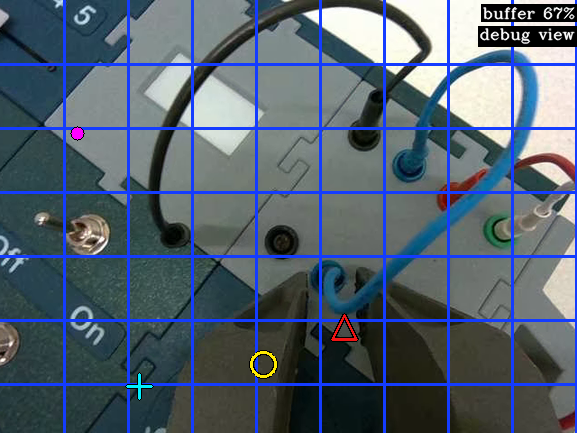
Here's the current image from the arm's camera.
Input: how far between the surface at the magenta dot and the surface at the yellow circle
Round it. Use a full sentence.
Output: Taking depth into account, the surface at the magenta dot and the surface at the yellow circle are 14 centimetres apart.
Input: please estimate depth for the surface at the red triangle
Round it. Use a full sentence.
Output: The distance between the lens and the surface at the red triangle is 15 centimetres.
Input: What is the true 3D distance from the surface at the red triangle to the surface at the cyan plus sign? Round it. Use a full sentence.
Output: The distance separating the surface at the red triangle and the surface at the cyan plus sign is roughly 8 centimetres.
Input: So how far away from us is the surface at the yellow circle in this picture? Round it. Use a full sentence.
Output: From the lens, the surface at the yellow circle is about 7 centimetres away.
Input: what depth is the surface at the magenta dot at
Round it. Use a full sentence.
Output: The surface at the magenta dot lies at roughly 17 centimetres from the camera.
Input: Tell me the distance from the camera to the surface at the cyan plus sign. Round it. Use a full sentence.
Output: Relative to the camera, the surface at the cyan plus sign sits at a depth of 15 centimetres.
